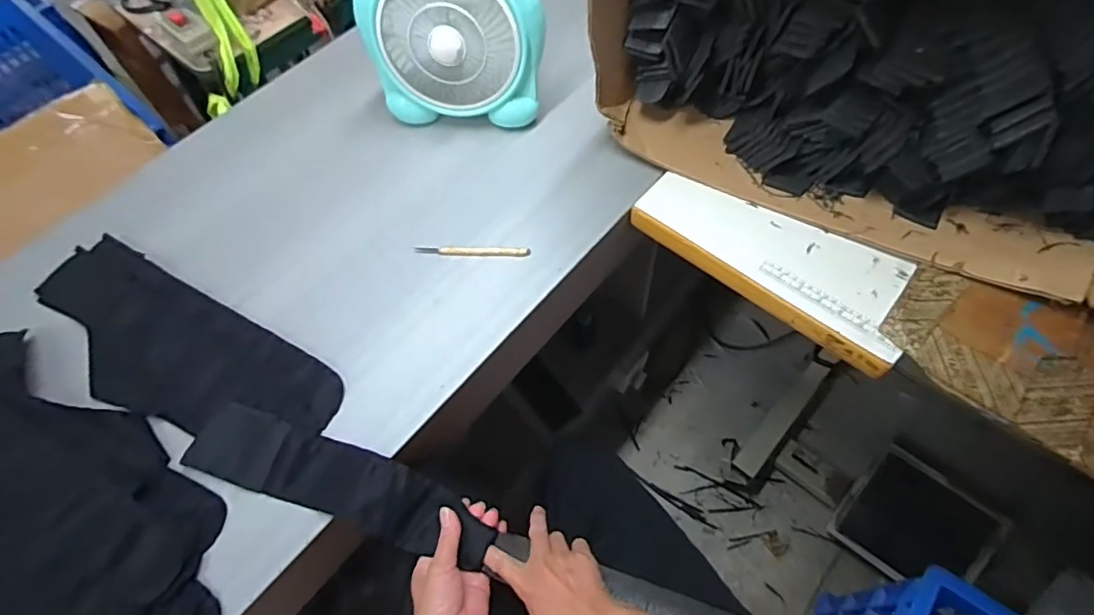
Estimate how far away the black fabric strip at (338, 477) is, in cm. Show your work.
Edge pixels: (201, 429), (491, 540)
Real size ≈ 31.9 cm
Size in the image = √((491 - 201)² + (540 - 429)²) = 311 px
Focal length ≈ 560 px
Depth = focal length × real size / size in the image = 560 × 31.9 / 311 = 57.4 cm
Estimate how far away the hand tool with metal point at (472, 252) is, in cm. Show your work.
Edge pixels: (416, 252), (531, 252)
Real size ≈ 14.8 cm
Size in the image = 531 - 416 = 115 px
Depth = focal length × real size / size in the image = 560 × 14.8 / 115 = 72.1 cm
